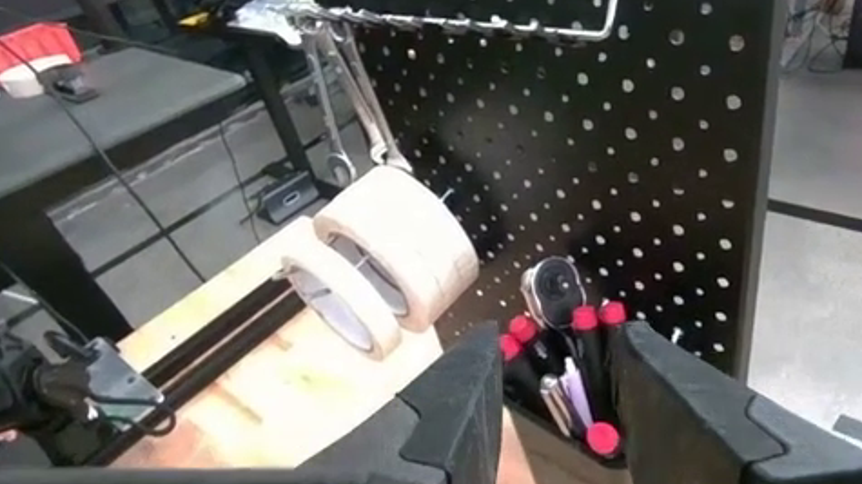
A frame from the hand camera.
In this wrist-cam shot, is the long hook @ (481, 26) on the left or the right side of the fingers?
left
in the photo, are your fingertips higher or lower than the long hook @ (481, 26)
lower
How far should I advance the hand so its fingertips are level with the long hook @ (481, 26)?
around 20.2 cm
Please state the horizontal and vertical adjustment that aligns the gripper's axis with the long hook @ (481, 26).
2.3 cm to the left, then 5.5 cm up
